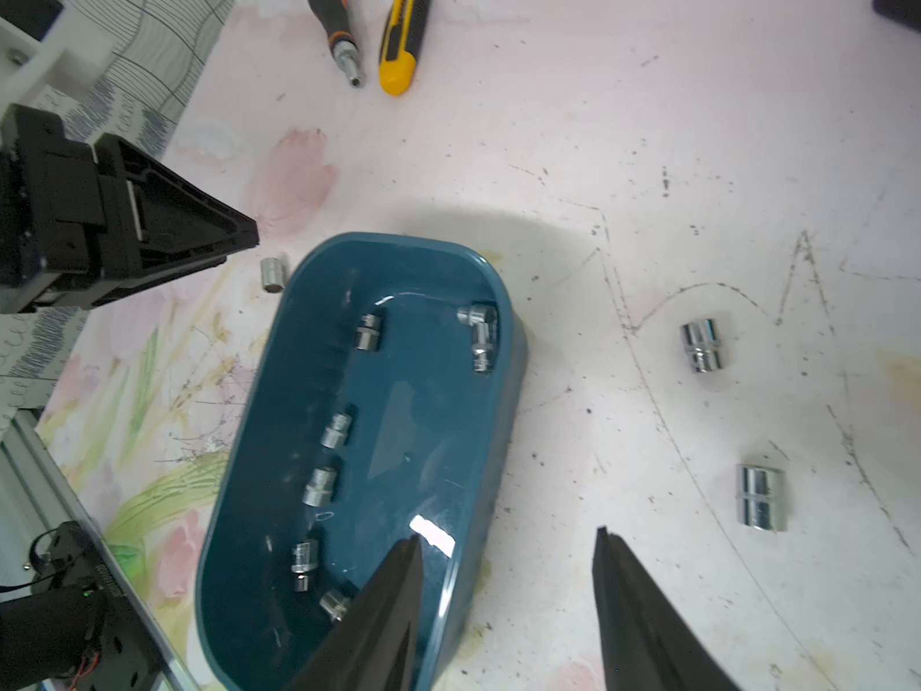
What left/right and up/down correction puts the yellow utility knife at (400, 42) dead ahead of the jaws?
A. 9.0 cm to the left; 15.1 cm up B. 9.0 cm to the right; 15.1 cm up C. 9.0 cm to the left; 15.1 cm down D. 9.0 cm to the right; 15.1 cm down
A
Operator check: the screwdriver at (339, 35) left or right of TCP?
A. left B. right
A
Vertically, in the tool's frame, how far is it from the tool tip's line to the screwdriver at (339, 35)?
A. 16.2 cm up B. 16.2 cm down
A
Would a 50 cm advance of the TCP along its approach vector fall short of the screwdriver at (339, 35)?
A. No B. Yes
A
